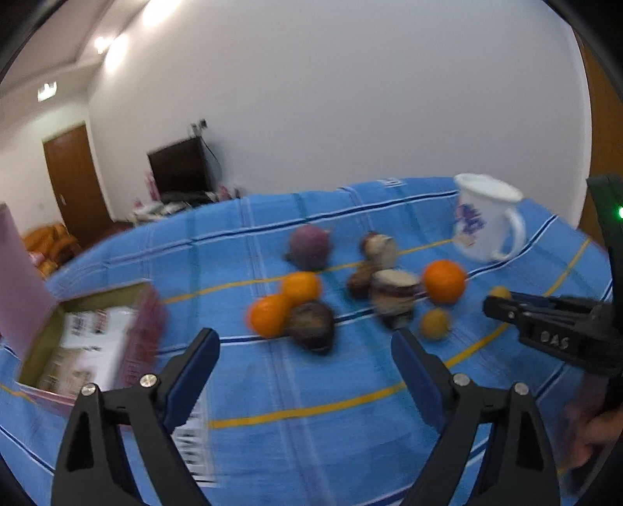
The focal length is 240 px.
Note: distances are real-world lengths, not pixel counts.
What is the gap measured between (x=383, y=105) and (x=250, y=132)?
2.738 feet

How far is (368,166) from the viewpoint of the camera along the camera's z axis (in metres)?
1.140

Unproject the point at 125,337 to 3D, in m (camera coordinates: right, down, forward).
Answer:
(-0.147, 0.058, 0.149)

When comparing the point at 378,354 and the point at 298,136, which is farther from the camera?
the point at 298,136

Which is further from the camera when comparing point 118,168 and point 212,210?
point 118,168

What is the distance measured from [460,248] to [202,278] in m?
0.342

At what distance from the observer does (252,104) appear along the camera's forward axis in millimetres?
1194

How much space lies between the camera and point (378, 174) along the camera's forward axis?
3.739 ft

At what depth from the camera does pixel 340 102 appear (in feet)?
3.263

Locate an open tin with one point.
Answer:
(94, 335)

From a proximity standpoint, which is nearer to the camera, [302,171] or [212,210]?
[212,210]

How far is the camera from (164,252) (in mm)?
286

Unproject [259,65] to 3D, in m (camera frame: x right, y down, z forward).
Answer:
(-0.271, -1.182, 1.015)

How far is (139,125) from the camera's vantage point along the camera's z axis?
66.90 inches

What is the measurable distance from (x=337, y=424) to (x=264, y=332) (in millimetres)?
93

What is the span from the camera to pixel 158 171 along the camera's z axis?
5.571 ft

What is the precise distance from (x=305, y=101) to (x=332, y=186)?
0.519m

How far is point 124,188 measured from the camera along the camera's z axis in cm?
246.7
